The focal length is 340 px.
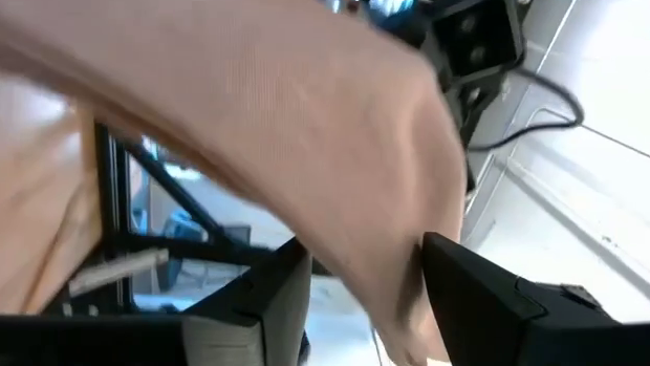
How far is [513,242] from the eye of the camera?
278.5cm

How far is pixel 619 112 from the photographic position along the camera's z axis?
2.050 metres

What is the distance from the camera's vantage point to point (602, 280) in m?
1.976

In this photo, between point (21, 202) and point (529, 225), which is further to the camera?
point (529, 225)

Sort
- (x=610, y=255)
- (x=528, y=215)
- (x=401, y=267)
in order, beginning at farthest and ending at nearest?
(x=528, y=215), (x=610, y=255), (x=401, y=267)

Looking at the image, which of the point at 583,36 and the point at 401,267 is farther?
the point at 583,36

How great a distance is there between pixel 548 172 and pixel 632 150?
24.07 inches

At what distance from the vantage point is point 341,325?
11.377ft

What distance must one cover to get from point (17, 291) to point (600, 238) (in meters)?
2.621

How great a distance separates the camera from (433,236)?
3.82 inches

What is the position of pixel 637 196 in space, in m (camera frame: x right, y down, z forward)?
(1.757, 0.077, 1.865)

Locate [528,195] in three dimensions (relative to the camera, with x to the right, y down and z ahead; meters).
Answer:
(1.645, 0.102, 2.702)

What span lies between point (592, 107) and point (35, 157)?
9.403 ft

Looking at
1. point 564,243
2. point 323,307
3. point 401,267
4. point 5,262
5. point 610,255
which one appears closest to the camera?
point 401,267

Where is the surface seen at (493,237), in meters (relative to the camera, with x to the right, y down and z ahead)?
(1.522, 0.494, 3.039)

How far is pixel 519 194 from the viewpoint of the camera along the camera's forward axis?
2.816m

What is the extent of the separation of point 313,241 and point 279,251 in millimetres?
10

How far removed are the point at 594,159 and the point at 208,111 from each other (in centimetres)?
273.9

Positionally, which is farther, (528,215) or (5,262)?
(528,215)

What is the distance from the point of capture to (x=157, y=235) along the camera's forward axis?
2.082 ft

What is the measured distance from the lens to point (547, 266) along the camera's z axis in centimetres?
239.3

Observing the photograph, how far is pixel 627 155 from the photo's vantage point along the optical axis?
1959 mm

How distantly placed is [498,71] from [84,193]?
1.887 ft
